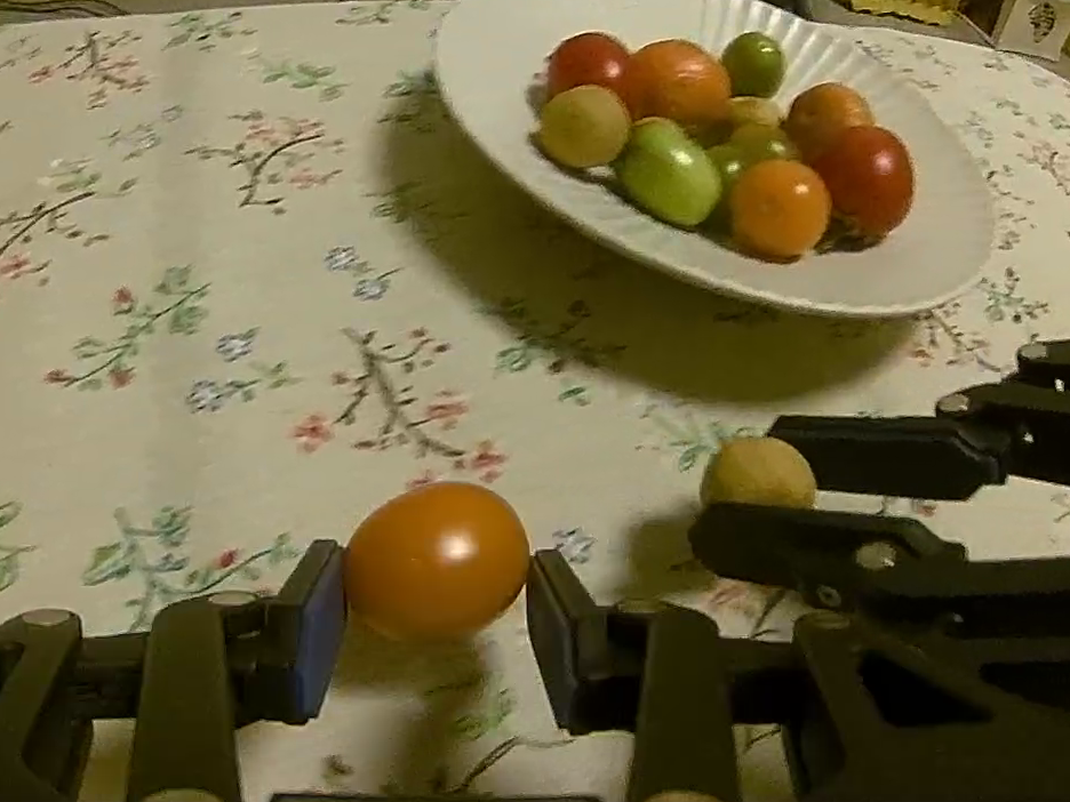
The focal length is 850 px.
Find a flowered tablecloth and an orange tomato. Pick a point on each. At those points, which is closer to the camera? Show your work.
Flowered tablecloth: pixel (62, 297), depth ≈ 23.7 cm
Orange tomato: pixel (436, 560), depth ≈ 14.3 cm
Comparison: 14.3 < 23.7
Closer to the camera: orange tomato
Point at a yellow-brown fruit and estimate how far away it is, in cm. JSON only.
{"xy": [759, 474], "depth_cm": 16.2}
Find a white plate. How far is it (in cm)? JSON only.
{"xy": [953, 229], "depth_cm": 25.4}
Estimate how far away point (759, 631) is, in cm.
19.0
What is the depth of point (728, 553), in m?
0.160
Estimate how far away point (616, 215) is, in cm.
23.8
